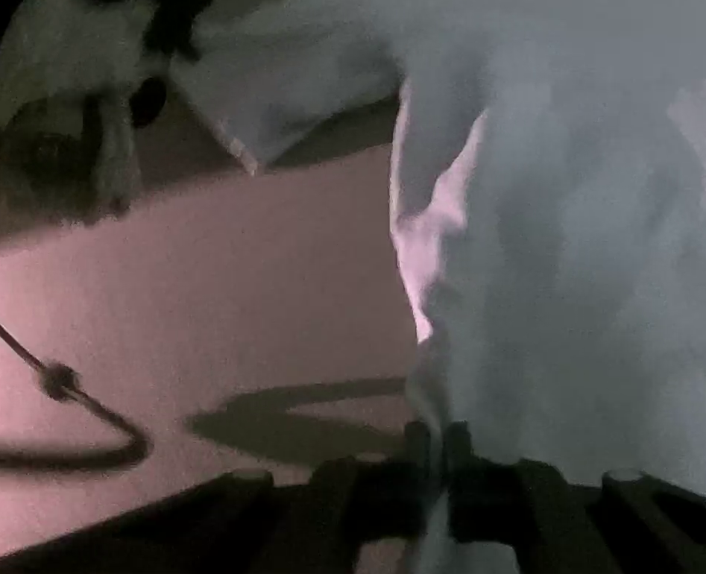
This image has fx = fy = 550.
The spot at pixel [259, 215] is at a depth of 31 cm.
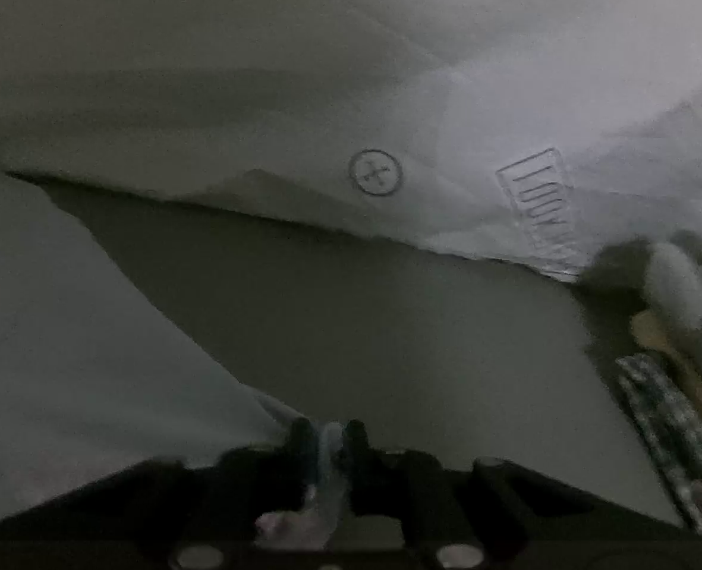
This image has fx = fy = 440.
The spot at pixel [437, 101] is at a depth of 23 cm.
